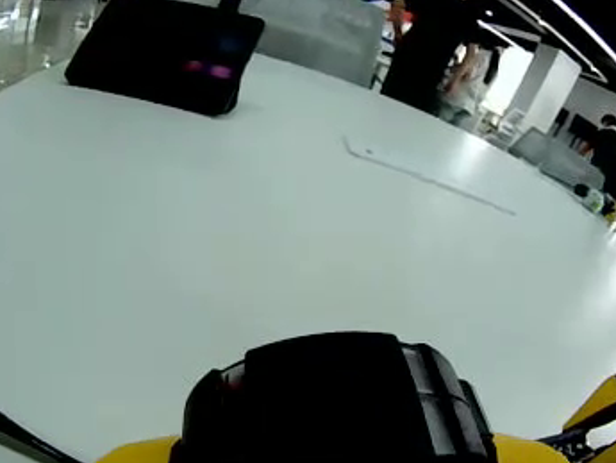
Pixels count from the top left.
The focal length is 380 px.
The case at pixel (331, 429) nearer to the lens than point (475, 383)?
yes
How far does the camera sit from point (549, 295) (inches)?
Looks like 13.9 inches.
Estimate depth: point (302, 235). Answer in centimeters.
Depth: 28.0 centimeters.
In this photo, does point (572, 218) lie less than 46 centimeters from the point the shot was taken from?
no
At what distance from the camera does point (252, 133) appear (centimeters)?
It's 42.2 centimeters away.
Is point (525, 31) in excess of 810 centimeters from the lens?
no
